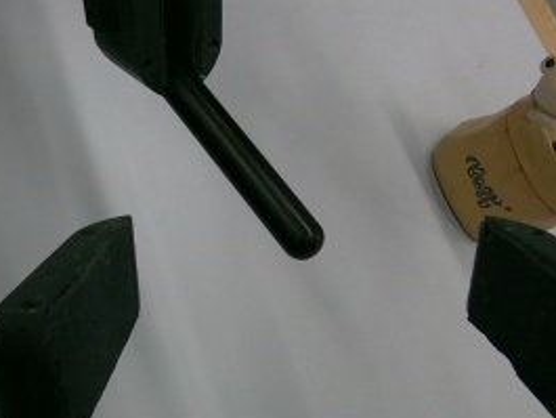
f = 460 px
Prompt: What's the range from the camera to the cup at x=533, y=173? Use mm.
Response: Roughly 248 millimeters.

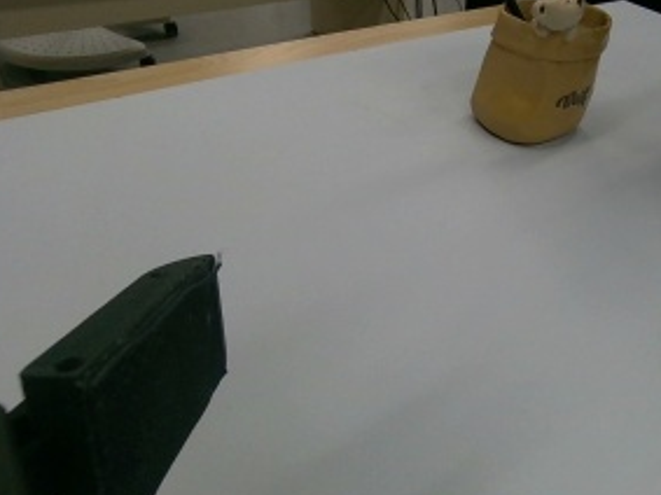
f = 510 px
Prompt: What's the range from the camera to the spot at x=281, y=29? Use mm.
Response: Roughly 2217 millimeters.

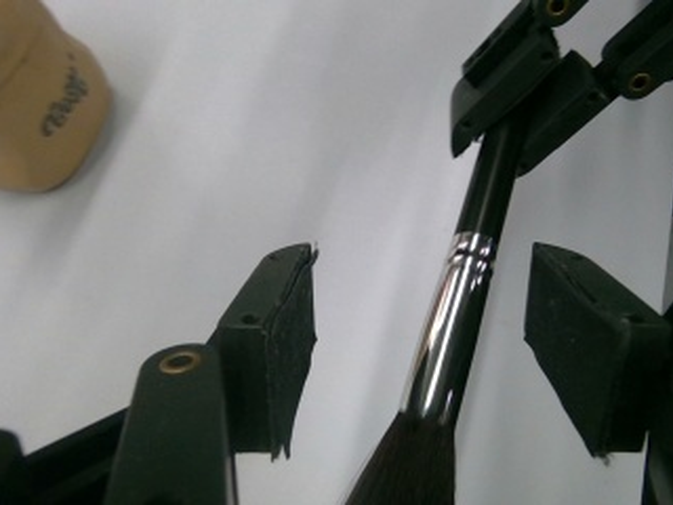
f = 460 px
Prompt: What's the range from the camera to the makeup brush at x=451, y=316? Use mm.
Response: Roughly 93 millimeters.

